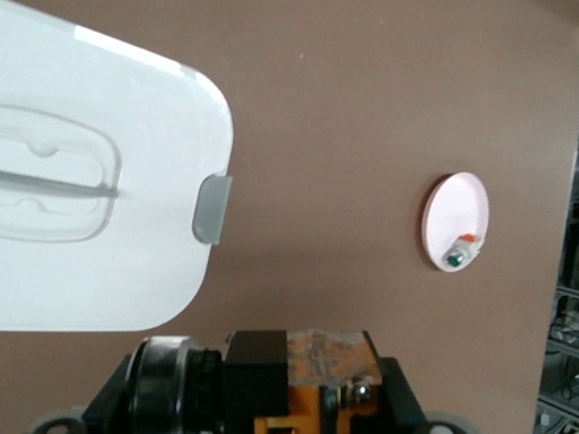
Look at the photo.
Q1. Could you figure out which of the surface at [432, 370] and the surface at [217, 124] is farther away?
Options: the surface at [217, 124] | the surface at [432, 370]
A1. the surface at [432, 370]

Q2. Is the surface at [455, 414] or the surface at [300, 103] the nearer one?
Options: the surface at [300, 103] | the surface at [455, 414]
A2. the surface at [300, 103]

Q3. What's the camera's distance to the surface at [303, 392]?
Options: 0.416 meters | 0.127 meters | 0.230 meters
A3. 0.127 meters

Q4. How far from the surface at [555, 51] is the surface at [432, 370]?
Options: 0.715 meters | 1.075 meters
A4. 0.715 meters

